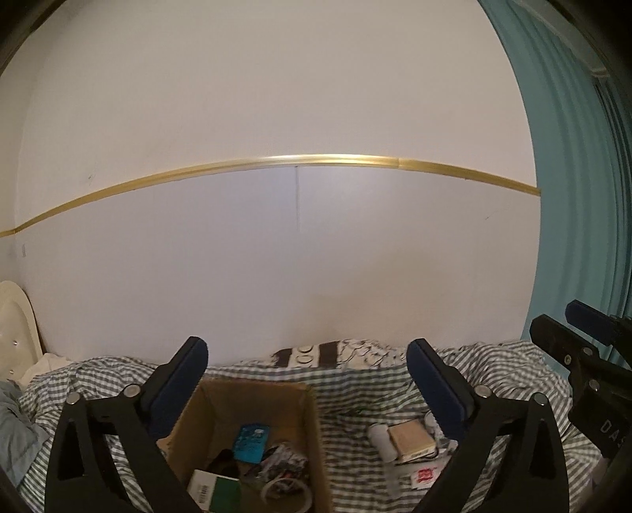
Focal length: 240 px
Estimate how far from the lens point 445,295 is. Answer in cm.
Looking through the camera, point 445,295 is about 49.3 cm away.

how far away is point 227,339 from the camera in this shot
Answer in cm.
The depth at point 227,339 is 49.7 cm.

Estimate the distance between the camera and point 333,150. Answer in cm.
Point 333,150 has a depth from the camera of 41.7 cm.

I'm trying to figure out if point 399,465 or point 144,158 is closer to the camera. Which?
When point 399,465 and point 144,158 are compared by distance to the camera, the closer is point 399,465.

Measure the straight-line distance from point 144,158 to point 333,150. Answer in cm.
Measured in 3D, the distance from point 144,158 to point 333,150 is 40.6 cm.

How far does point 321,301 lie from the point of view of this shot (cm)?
Seen from the camera, point 321,301 lies at a depth of 48.5 cm.

